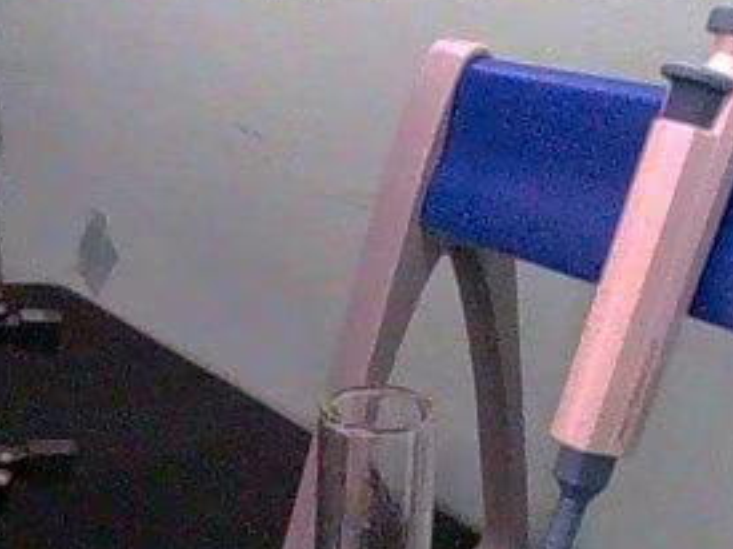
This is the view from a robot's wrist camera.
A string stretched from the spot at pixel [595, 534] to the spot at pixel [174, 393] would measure 32.7 cm.
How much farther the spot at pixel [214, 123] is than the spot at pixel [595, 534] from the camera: 20.0 cm.
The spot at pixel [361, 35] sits 60.9 cm from the camera.
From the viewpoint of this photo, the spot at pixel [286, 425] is 70.2 cm away.
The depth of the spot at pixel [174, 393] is 73.5 cm.
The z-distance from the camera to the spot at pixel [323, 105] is 64.3 cm.
